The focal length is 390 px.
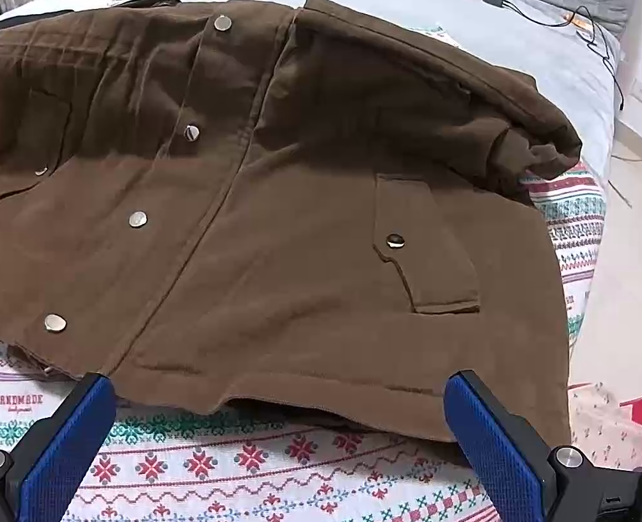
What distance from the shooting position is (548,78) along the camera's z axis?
0.627 m

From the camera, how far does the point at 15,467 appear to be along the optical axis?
5.7 centimetres

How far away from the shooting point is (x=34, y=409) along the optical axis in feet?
0.617

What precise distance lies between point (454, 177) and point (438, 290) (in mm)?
128

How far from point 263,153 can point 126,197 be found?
0.119 m

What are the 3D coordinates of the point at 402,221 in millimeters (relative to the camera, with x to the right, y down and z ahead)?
(59, -28, 280)

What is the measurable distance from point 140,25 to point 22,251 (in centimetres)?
22.6

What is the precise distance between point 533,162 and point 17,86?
0.516 meters

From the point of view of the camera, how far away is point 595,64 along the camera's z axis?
781 mm

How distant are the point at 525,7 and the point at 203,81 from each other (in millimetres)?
1292

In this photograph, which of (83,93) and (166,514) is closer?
(166,514)

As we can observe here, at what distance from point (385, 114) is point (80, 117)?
286 millimetres

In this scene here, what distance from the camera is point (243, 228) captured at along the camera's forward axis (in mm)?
263

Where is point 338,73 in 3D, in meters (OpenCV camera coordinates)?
(0.018, -0.159, 0.312)

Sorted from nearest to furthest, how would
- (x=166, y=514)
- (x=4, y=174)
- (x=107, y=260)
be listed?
(x=166, y=514) < (x=107, y=260) < (x=4, y=174)

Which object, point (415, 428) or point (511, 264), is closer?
point (415, 428)

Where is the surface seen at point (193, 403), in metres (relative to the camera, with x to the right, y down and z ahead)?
(-0.065, 0.075, 0.189)

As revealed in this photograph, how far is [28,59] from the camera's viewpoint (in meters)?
0.266

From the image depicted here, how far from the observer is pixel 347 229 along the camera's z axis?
27.1 centimetres

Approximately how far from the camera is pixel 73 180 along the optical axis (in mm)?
287

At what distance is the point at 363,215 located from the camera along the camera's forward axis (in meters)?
0.281

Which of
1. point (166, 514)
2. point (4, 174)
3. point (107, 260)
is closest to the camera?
point (166, 514)

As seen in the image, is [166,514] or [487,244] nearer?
[166,514]
